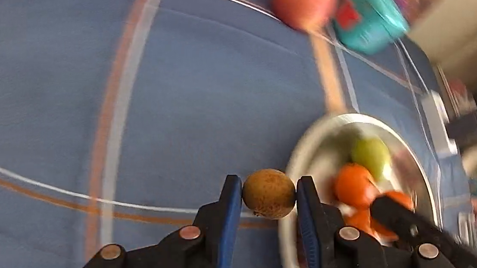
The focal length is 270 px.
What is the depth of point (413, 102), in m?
0.409
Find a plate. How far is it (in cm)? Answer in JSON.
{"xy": [324, 157], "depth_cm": 23.8}
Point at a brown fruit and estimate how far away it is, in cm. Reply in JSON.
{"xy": [269, 194], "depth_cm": 11.8}
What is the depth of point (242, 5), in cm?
27.7
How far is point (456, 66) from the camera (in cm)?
58.0
